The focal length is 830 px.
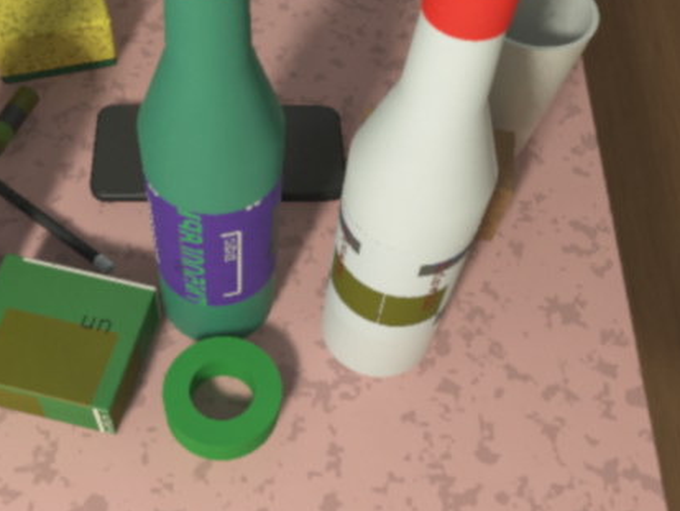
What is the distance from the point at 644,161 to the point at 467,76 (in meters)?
0.882

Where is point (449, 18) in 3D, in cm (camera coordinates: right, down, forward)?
(3.4, -7.4, 26.0)

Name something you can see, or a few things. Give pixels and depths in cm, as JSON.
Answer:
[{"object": "bottle", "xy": [211, 127], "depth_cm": 30.7}, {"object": "pen", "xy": [48, 222], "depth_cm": 45.8}]

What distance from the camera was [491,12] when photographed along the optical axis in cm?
25.6

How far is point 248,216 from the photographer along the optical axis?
1.145ft

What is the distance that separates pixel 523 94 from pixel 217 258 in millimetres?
205

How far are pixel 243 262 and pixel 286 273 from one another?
8.8 cm

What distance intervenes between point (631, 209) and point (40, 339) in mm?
899

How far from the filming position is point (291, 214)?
19.14 inches

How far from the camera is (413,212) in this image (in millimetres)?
318

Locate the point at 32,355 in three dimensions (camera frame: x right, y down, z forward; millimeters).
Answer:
(-145, 47, 388)

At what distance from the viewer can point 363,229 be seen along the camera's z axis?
13.41 inches

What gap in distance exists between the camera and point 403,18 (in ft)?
1.937

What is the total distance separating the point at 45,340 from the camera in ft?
1.291

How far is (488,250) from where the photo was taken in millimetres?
486
